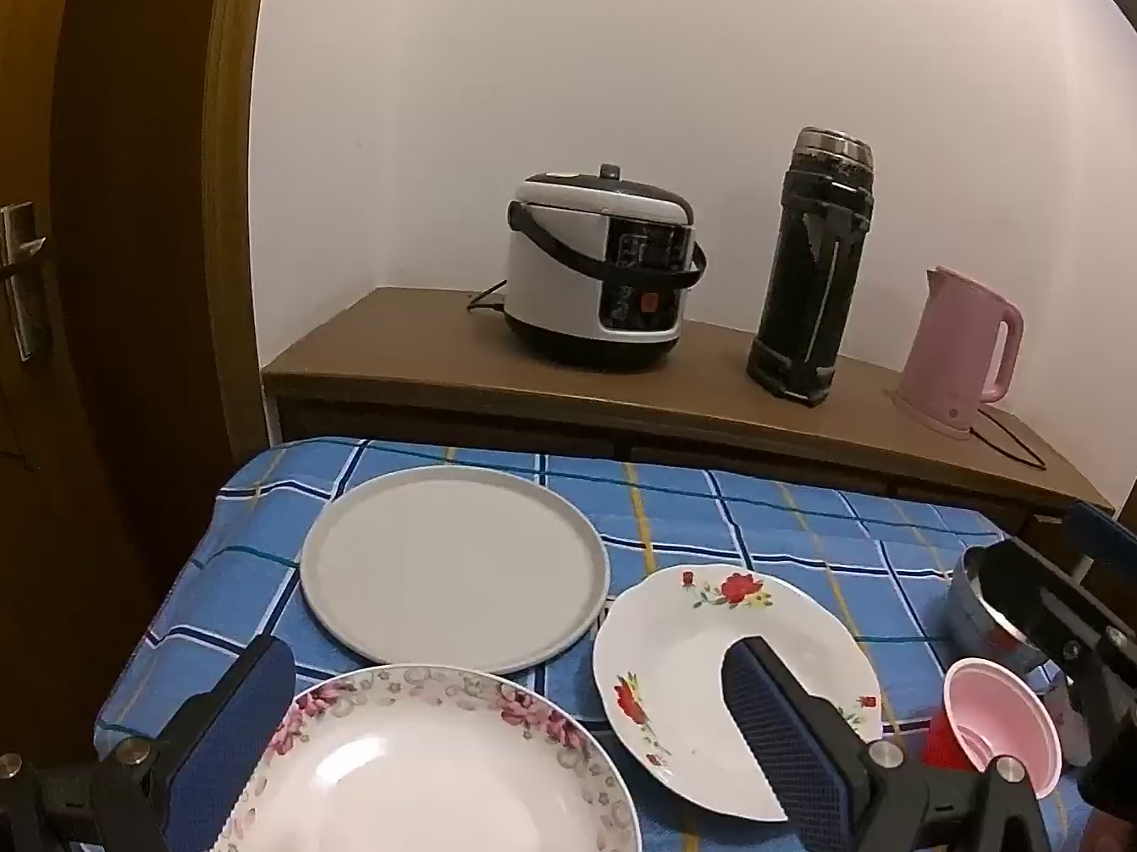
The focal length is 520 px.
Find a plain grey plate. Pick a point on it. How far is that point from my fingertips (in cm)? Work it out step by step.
Where the fingertips would meet: pixel (503, 621), depth: about 13.1 cm
Plain grey plate: pixel (455, 564), depth: about 34.3 cm
Ahead = object depth - fingertip depth = 34.3 - 13.1 = 21.2 cm
Right of the fingertips: about -3.3 cm
Down from the fingertips: about 1.8 cm
Total distance = sqrt(ahead^2 + right^2 + down^2) = sqrt(21.2^2 + (-3.3)^2 + 1.8^2) = 21.5 cm
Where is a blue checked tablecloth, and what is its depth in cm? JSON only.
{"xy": [755, 518], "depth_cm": 41.2}
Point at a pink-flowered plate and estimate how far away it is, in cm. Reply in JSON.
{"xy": [425, 839], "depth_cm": 18.6}
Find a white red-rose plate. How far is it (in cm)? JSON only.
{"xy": [679, 670], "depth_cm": 27.5}
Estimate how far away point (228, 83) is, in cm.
28.2
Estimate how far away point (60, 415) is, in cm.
39.6
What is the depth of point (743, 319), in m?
0.798
